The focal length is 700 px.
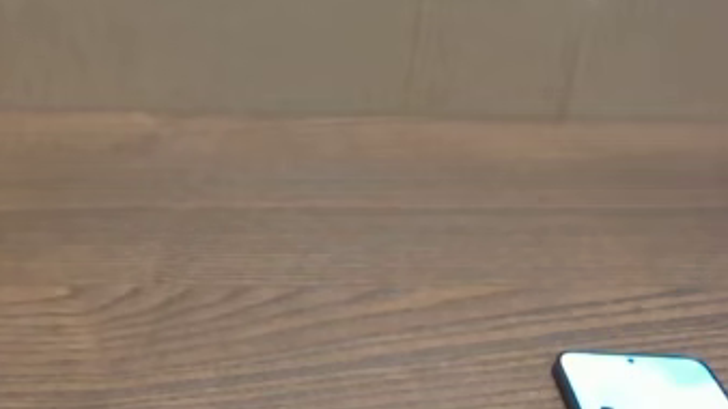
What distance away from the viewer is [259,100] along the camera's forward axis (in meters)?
0.610

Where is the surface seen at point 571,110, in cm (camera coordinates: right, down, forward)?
(18.6, -8.6, 67.0)

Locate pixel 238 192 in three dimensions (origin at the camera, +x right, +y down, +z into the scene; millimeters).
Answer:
(-90, -9, 489)

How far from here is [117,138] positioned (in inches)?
21.44

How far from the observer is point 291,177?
1.696ft

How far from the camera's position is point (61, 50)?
557 mm

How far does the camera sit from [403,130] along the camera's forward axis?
24.08 inches

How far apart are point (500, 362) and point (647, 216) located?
0.703ft

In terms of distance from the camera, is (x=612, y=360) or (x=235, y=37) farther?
(x=235, y=37)

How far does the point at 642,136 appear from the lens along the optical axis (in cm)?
65.2

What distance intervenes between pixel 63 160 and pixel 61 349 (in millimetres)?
213

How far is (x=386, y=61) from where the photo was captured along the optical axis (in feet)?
2.016

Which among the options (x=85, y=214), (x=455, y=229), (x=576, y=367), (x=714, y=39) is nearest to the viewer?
(x=576, y=367)

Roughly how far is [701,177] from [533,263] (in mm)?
214

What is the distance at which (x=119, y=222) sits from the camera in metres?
0.439

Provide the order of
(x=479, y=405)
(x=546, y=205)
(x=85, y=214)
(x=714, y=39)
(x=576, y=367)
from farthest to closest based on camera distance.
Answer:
(x=714, y=39), (x=546, y=205), (x=85, y=214), (x=576, y=367), (x=479, y=405)

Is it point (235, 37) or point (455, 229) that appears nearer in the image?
point (455, 229)

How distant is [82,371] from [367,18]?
15.13 inches

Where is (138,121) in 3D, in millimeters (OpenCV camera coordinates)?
(-191, -70, 572)

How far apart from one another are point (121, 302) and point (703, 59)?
0.555 metres

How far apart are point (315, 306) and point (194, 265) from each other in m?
0.079

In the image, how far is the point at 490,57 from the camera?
0.631 meters

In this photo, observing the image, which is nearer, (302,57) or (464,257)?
(464,257)
